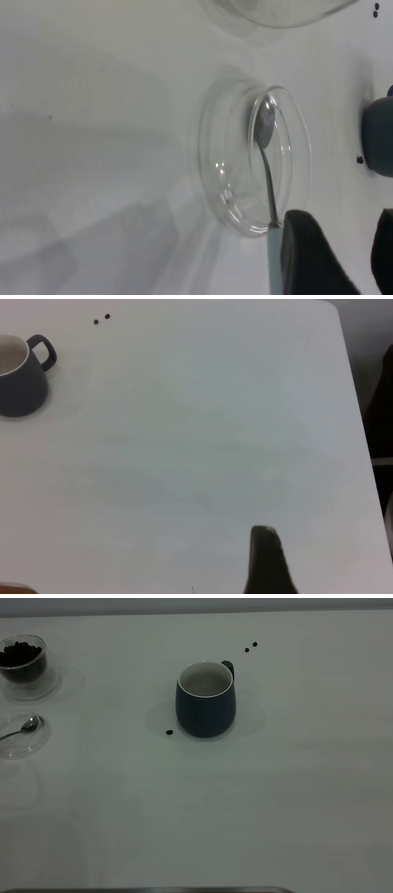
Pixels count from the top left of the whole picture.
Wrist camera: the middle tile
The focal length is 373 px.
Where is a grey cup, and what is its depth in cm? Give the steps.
Position in the image: (21, 385)
Opposite edges: (28, 339), (28, 414)
Size in pixels = 414 - 339 = 75 px
True size ~ 10.5 cm
Depth = focal length * true size / size in pixels = 373 * 10.5 / 75 = 52.2 cm
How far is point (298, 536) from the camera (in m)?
0.47
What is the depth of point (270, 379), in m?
0.59
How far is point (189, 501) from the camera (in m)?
0.49
